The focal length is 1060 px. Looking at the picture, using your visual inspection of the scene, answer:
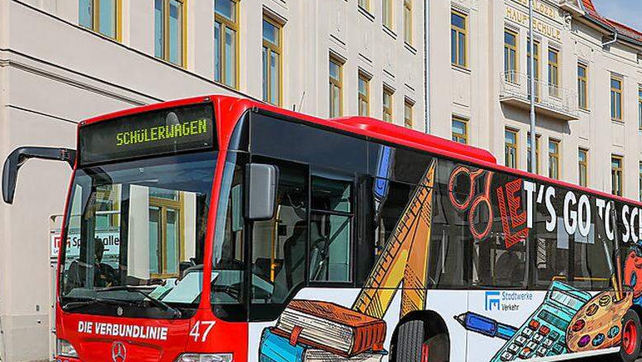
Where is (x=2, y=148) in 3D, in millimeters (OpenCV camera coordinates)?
(-4601, -477, 15643)

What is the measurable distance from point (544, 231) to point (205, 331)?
302 inches

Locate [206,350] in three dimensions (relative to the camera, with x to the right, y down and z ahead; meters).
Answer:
(-0.99, 1.46, 9.22)

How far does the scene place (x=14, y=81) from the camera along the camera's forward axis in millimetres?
15830

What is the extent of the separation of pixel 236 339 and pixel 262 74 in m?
14.9

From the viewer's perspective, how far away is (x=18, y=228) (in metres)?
15.9

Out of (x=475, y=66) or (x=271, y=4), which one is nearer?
(x=271, y=4)

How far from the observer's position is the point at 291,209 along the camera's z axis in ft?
33.1

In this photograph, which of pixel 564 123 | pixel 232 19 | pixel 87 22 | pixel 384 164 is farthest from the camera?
pixel 564 123

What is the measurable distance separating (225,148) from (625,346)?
37.6 feet

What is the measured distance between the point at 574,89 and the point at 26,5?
101ft

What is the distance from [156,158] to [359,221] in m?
2.36

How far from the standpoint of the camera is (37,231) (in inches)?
643

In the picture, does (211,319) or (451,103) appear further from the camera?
(451,103)

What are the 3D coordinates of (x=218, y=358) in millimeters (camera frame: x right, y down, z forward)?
(-884, 1531, 9250)

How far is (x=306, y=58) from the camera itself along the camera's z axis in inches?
1008

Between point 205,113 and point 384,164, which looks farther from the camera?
point 384,164

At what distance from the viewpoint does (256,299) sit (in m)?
9.54

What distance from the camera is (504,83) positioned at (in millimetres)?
38041

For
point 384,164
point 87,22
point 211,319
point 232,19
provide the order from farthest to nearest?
point 232,19 → point 87,22 → point 384,164 → point 211,319

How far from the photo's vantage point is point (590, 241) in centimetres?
1716

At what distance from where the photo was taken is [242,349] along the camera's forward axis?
9.36 metres

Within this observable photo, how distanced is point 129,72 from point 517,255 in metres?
7.79
